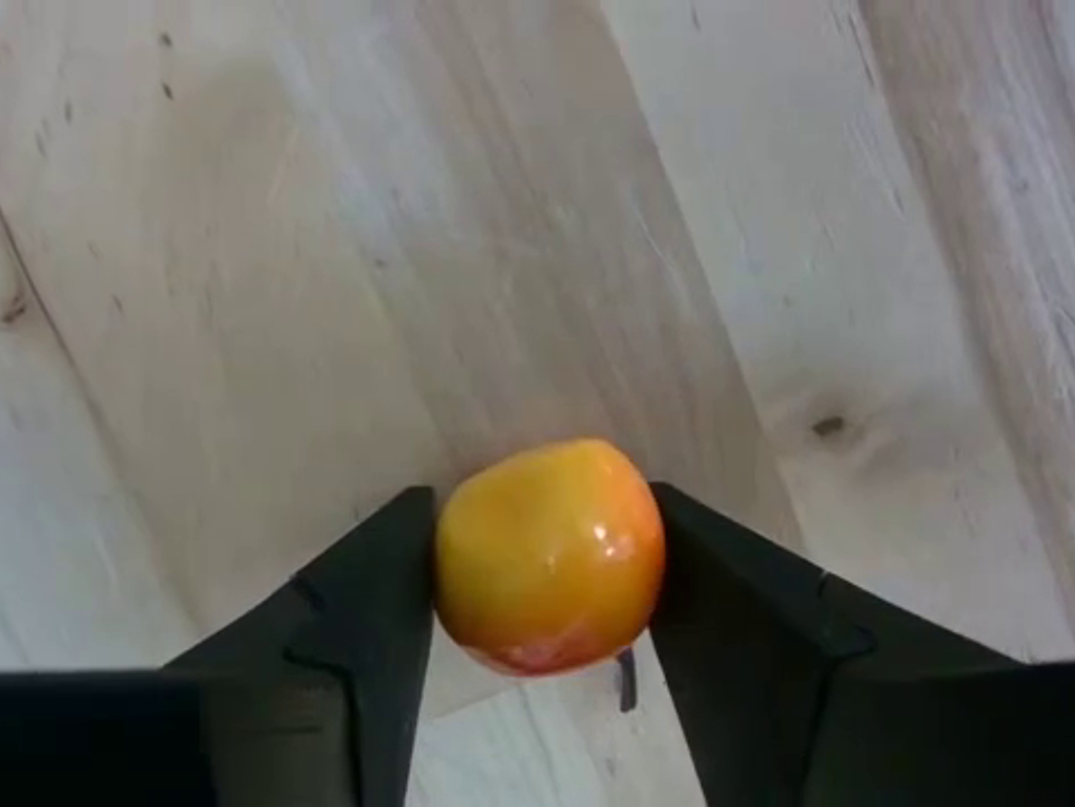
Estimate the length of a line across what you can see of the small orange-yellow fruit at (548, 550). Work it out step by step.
Real span: about 2.7 cm
Endpoints: (536, 447), (563, 672)
Apparent span = sqrt((563 - 536)^2 + (672 - 447)^2) = 227 px
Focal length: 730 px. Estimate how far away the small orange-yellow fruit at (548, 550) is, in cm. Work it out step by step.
Depth = focal length * real span / apparent span = 730 * 2.7 / 227 = 8.7 cm
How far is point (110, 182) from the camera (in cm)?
9.8
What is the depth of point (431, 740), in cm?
11.3
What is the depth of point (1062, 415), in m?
0.102
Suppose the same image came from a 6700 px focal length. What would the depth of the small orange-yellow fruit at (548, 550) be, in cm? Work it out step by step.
Depth = focal length * real span / apparent span = 6700 * 2.7 / 227 = 79.7 cm
